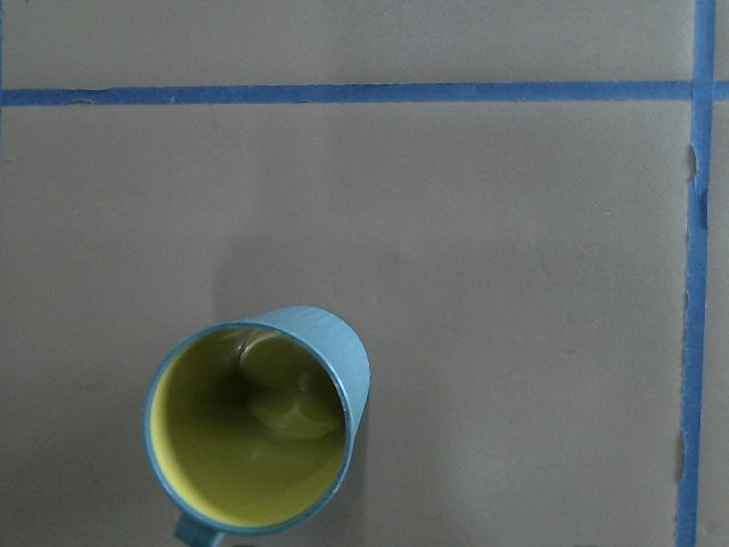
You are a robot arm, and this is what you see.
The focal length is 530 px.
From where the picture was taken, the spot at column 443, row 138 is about 11 inches away.
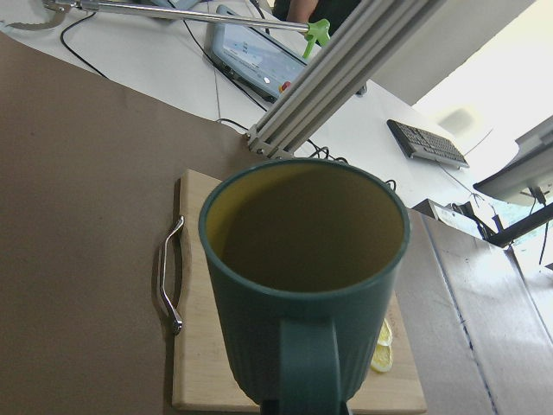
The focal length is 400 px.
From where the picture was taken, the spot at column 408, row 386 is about 19 inches away.
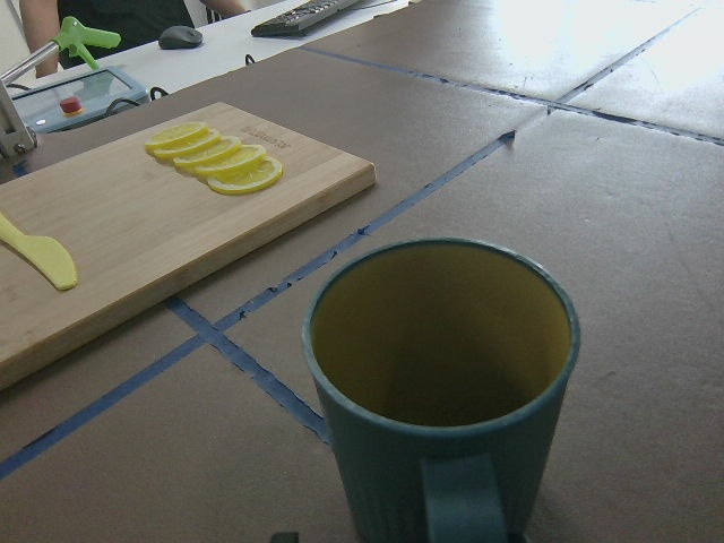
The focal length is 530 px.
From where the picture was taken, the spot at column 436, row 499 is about 5 inches away.
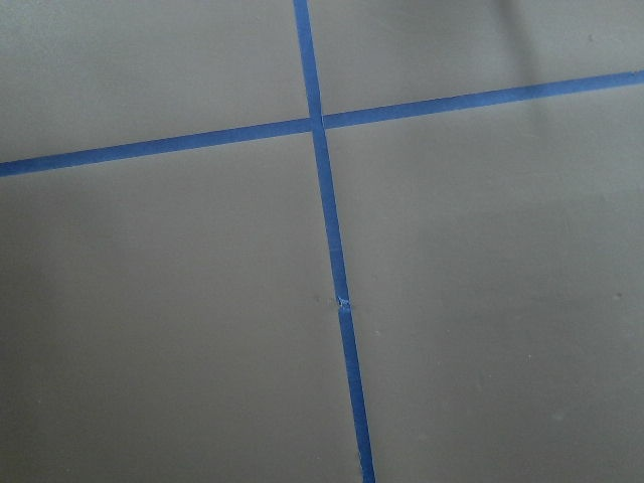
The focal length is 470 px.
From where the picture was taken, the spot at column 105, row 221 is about 13 inches away.
